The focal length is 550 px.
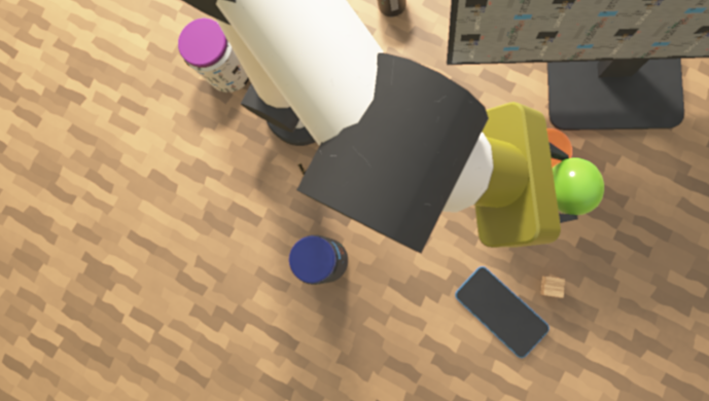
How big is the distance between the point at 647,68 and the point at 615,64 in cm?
9.6

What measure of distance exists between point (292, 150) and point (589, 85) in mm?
530

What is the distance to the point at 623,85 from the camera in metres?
0.92

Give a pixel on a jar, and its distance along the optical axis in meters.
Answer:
[211, 55], 0.893 meters

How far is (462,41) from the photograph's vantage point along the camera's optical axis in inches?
30.16

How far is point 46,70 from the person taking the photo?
3.562ft

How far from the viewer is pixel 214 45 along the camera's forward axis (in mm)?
895

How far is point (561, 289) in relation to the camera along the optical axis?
87.6cm

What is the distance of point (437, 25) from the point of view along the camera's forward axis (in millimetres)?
988

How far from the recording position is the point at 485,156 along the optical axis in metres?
0.39

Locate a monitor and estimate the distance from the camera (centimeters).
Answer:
[623,19], 68.5 centimeters

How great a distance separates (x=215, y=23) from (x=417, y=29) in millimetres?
355

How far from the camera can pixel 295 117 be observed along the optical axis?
851mm

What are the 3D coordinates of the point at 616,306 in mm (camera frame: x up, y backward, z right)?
(-174, -890, 429)

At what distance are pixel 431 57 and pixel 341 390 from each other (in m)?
0.60

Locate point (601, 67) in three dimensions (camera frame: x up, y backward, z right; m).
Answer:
(0.224, -0.908, 0.416)
